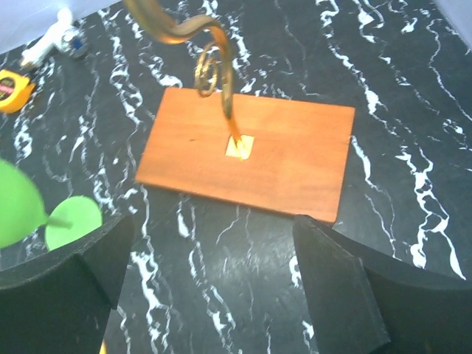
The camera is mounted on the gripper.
Question: Is the wooden block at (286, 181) left or right of the robot hand?
Answer: Right.

Question: Estimate how much forward motion is left before the fingertips draw even with the wooden block. (Unit: mm)
Answer: 118 mm.

